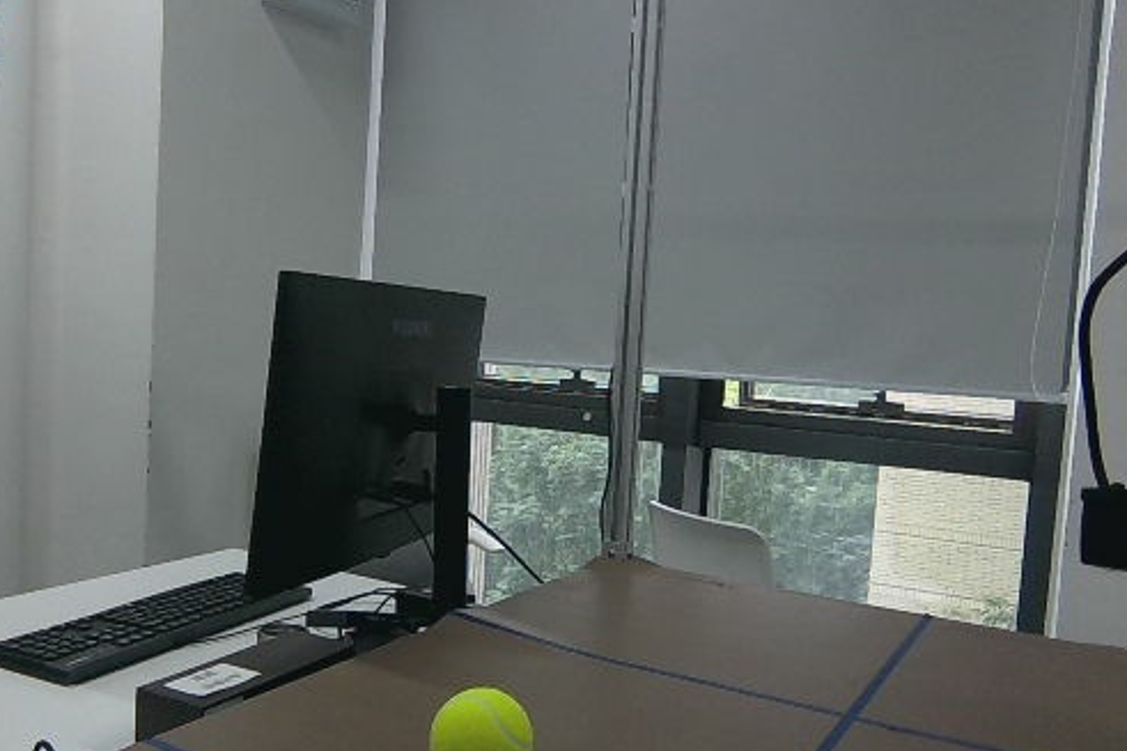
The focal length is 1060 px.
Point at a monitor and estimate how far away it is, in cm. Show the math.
Location: (375, 364)
Endpoints: (357, 567), (388, 286)
Apparent size = sqrt((388 - 357)^2 + (567 - 286)^2) = 283 px
Real size: about 31.9 cm
Depth = focal length * real size / apparent size = 1060 * 31.9 / 283 = 119.5 cm
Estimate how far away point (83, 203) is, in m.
2.46
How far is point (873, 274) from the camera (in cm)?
238.9
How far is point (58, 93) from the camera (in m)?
2.48
